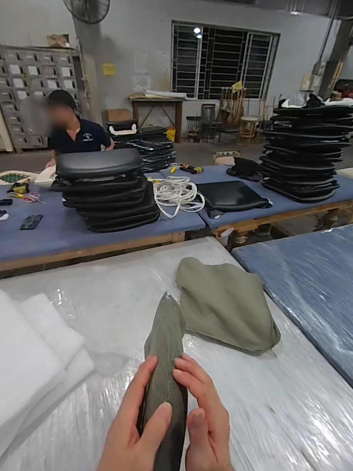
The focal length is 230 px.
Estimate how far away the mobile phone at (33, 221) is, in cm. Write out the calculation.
Opposite edges: (20, 229), (42, 215)
Real size across the line of sight ~ 16.2 cm
Apparent size = sqrt((42 - 20)**2 + (229 - 215)**2) = 26 px
Depth = focal length * real size / apparent size = 230 * 16.2 / 26 = 143.3 cm
